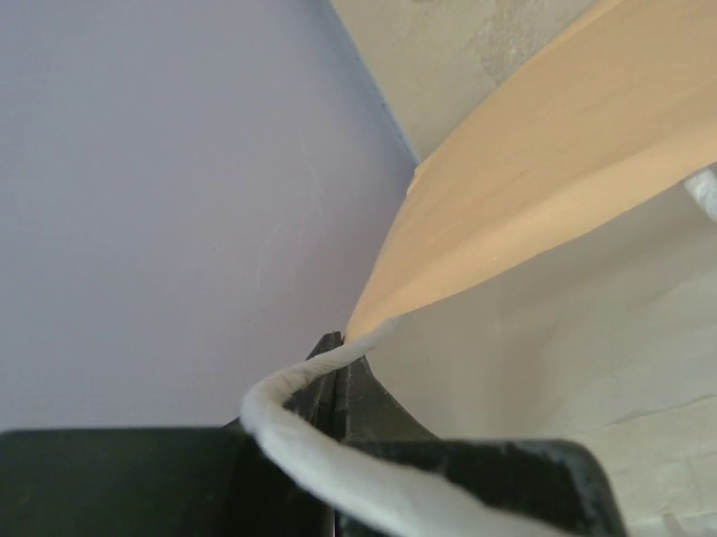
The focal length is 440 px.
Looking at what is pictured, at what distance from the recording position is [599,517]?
0.097 feet

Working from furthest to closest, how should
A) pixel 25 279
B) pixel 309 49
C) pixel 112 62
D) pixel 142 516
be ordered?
pixel 309 49
pixel 112 62
pixel 25 279
pixel 142 516

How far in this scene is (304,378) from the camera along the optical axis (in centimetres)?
10.2

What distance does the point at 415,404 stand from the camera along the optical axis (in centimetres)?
35.6

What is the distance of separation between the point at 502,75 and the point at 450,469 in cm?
43.6

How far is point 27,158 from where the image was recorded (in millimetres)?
258

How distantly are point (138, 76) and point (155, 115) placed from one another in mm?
36

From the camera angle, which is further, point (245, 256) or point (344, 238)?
point (344, 238)

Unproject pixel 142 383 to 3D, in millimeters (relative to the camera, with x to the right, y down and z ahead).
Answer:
(-126, 63, 246)

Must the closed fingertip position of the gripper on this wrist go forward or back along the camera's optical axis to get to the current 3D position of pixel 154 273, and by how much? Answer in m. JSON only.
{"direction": "forward", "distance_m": 0.128}

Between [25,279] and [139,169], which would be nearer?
[25,279]

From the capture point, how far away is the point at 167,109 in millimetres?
338

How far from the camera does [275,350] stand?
1.008ft

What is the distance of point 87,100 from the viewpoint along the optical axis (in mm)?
299

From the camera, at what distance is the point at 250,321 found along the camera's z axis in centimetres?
30.5

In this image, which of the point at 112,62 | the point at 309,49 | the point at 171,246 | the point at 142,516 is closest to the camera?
the point at 142,516

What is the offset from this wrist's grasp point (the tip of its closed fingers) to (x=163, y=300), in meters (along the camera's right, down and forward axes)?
(-0.119, -0.007, 0.125)

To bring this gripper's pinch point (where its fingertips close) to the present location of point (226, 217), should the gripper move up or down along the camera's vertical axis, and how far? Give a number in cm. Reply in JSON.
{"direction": "up", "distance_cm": 6.6}

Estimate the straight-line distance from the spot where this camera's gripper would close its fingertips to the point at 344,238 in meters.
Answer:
0.259

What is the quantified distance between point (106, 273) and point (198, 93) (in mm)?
187

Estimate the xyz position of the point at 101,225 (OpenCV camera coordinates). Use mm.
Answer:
(-164, -29, 268)

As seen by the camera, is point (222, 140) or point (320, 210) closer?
point (222, 140)

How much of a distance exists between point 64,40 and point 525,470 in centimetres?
39.9

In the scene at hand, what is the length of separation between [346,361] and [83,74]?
318mm

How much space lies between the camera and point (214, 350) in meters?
0.280

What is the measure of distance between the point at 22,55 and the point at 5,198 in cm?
11.2

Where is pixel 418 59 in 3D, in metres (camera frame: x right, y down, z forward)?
(0.055, -0.221, 0.451)
